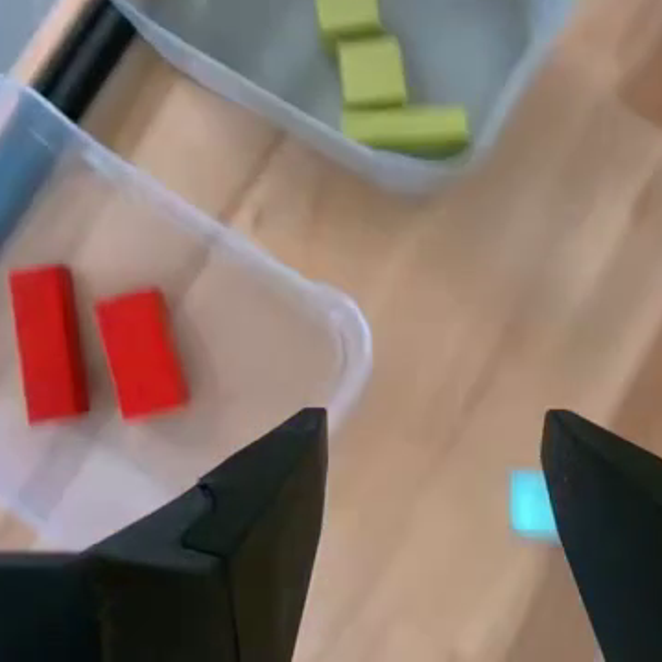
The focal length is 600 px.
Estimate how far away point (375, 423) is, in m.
0.312
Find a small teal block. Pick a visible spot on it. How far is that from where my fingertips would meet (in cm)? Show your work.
Where the fingertips would meet: pixel (446, 440), depth: about 11.0 cm
Small teal block: pixel (531, 517), depth: about 30.2 cm
Forward = object depth - fingertip depth = 30.2 - 11.0 = 19.2 cm
Right of the fingertips: about 6.1 cm
Down from the fingertips: about 7.3 cm
Total distance = sqrt(forward^2 + right^2 + down^2) = sqrt(19.2^2 + 6.1^2 + 7.3^2) = 21.4 cm
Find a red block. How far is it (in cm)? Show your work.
Location: (131, 314)
Edge pixels: (126, 296), (157, 412)
Span in the image = sqrt((157 - 126)^2 + (412 - 296)^2) = 120 px
Actual span: about 5.9 cm
Depth = focal length * actual span / span in the image = 600 * 5.9 / 120 = 29.5 cm
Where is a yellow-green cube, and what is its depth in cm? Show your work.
Location: (369, 56)
Edge pixels: (368, 39), (376, 105)
Span in the image = sqrt((376 - 368)^2 + (105 - 39)^2) = 66 px
Actual span: about 3.3 cm
Depth = focal length * actual span / span in the image = 600 * 3.3 / 66 = 30.0 cm
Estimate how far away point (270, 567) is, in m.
0.068
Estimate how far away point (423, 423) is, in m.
0.313
